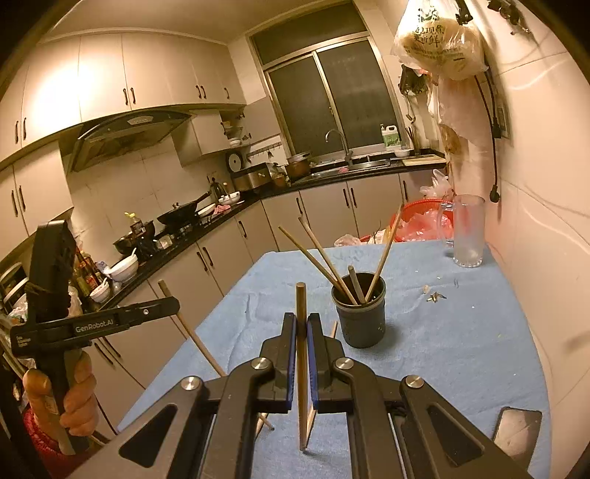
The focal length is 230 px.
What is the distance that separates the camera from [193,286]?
3.854 ft

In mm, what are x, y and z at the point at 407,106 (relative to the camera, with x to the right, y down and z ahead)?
(884, -1248, 1367)

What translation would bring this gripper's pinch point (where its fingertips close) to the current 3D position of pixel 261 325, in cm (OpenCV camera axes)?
(-7.9, 10.1, 32.7)

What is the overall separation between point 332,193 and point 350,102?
3.241 feet

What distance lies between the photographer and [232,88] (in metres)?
1.642

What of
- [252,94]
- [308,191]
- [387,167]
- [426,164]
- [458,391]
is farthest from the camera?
[252,94]

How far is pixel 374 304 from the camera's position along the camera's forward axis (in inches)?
11.51

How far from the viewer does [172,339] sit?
1.007m

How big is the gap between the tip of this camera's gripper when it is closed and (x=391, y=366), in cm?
24.1

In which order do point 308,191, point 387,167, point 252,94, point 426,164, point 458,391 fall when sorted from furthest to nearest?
point 252,94, point 308,191, point 387,167, point 426,164, point 458,391

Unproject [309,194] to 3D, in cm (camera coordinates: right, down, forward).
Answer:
(7.7, -47.9, 160.7)

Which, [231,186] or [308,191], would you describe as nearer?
[308,191]

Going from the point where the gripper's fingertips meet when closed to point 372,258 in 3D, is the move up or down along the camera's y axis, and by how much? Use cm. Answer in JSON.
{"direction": "up", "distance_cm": 4.1}

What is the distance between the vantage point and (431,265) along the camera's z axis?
0.460 metres

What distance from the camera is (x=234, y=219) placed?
150.8 centimetres

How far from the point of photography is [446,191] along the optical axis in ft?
3.342

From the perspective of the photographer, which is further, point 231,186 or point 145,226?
point 231,186

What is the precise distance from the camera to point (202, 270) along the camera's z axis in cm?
124.2

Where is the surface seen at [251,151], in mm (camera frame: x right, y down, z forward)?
(-487, -1129, 2127)

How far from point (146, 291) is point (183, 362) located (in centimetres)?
70.3

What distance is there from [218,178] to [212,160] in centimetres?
19.5

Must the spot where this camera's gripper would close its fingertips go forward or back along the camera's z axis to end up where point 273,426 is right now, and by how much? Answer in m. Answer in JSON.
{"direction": "forward", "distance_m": 0.121}

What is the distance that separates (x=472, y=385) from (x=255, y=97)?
97.74 inches

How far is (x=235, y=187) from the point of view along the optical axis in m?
1.779

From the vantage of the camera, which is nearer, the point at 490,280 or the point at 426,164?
the point at 490,280

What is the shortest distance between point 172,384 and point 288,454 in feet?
0.906

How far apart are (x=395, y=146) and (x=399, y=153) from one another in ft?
0.690
